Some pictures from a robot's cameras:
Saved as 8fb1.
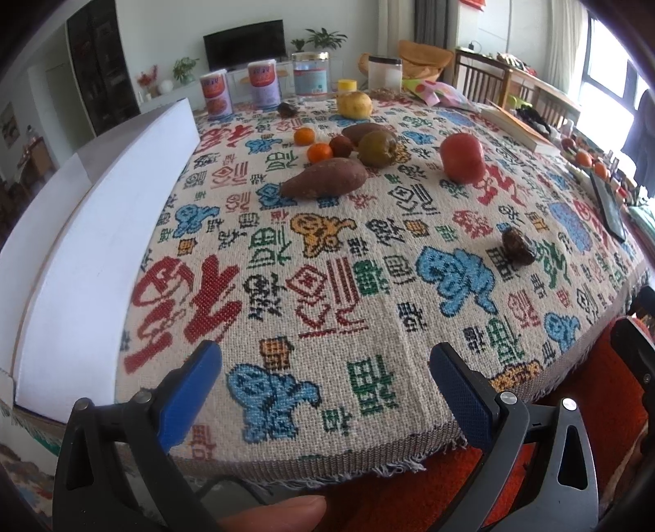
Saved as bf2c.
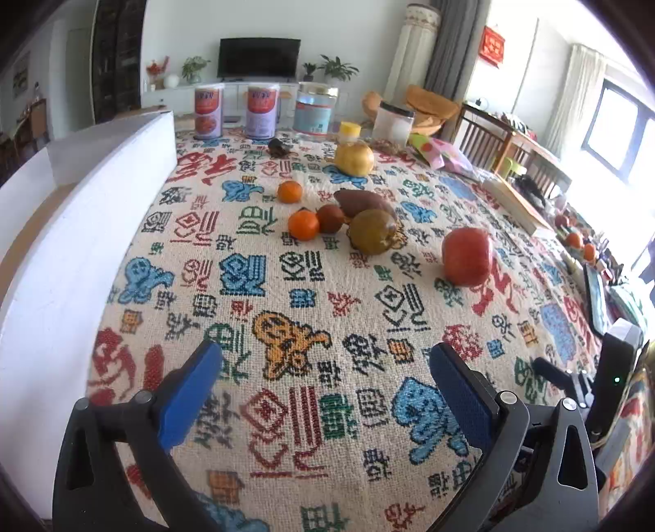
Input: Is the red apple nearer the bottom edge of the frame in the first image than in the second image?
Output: no
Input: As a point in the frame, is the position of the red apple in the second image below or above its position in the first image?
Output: below
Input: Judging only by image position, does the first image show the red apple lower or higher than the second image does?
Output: higher
